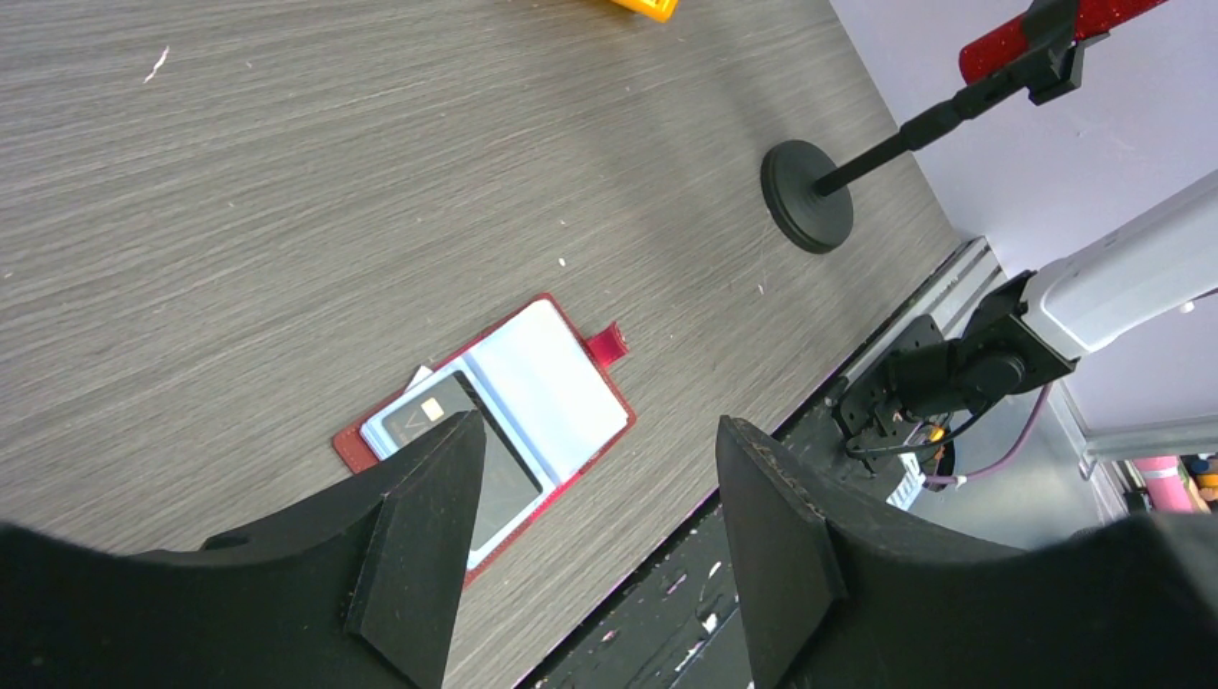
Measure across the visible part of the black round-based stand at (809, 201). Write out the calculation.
Actual size ≈ 10.6 cm
Opposite edges: (779, 144), (834, 247)
Size in pixels = sqrt((834 - 779)^2 + (247 - 144)^2) = 117 px
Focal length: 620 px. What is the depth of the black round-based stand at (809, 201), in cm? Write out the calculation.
Distance = focal length * actual size / size in pixels = 620 * 10.6 / 117 = 56.2 cm
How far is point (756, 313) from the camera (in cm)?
50.6
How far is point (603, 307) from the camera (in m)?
0.424
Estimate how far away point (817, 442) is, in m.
0.504
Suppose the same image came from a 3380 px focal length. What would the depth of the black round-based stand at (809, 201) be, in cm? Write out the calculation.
Distance = focal length * actual size / size in pixels = 3380 * 10.6 / 117 = 306.2 cm
